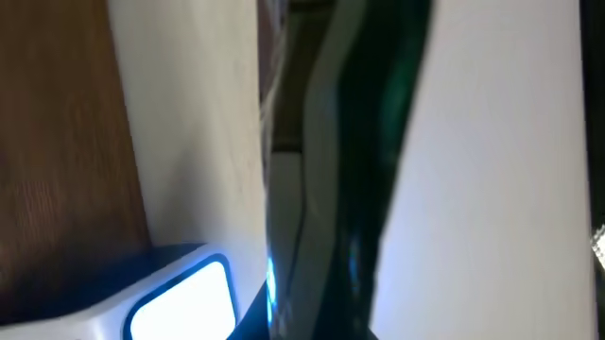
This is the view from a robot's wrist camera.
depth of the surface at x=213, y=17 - 266 mm.
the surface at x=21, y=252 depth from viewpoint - 177 mm.
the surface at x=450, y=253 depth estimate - 243 mm.
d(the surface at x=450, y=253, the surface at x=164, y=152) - 261 mm.
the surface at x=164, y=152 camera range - 281 mm.
